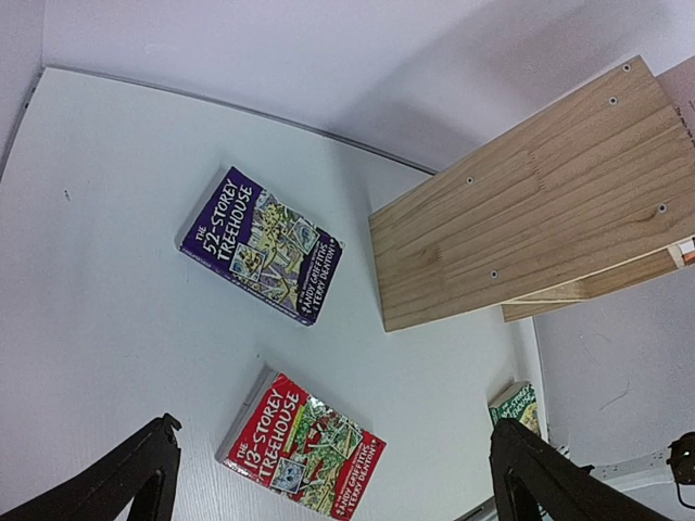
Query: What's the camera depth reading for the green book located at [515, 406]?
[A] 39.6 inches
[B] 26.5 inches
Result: B
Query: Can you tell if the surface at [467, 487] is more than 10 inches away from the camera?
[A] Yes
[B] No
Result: A
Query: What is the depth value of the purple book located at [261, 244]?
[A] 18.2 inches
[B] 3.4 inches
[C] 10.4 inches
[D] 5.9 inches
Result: A
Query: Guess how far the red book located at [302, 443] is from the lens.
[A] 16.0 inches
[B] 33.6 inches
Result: A
